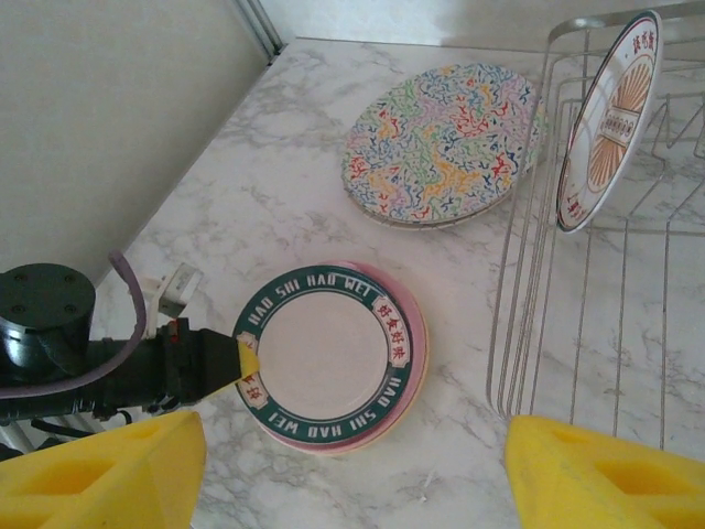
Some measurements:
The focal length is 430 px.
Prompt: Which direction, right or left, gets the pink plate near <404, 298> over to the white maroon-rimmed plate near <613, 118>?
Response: right

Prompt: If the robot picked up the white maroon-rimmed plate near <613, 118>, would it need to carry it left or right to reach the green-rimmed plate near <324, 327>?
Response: left

